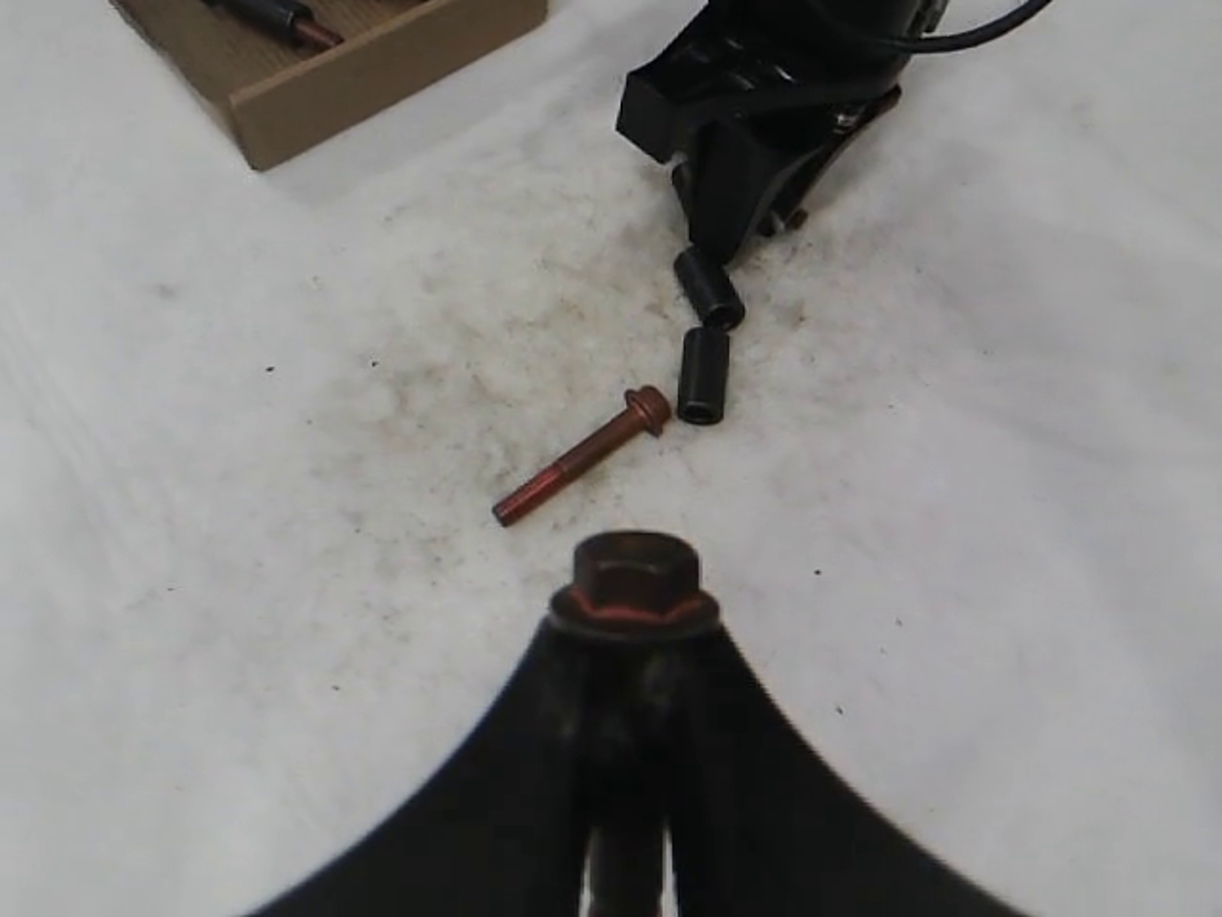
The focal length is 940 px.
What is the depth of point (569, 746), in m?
0.084
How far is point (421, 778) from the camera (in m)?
0.295
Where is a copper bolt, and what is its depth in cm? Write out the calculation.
Pixel: (646, 411)
Endpoints: (519, 520), (663, 395)
Apparent span = sqrt((663 - 519)^2 + (520 - 395)^2) = 191 px
True span: about 6.9 cm
Distance = focal length * true span / apparent span = 940 * 6.9 / 191 = 34.0 cm
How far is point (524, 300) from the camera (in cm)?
37.2
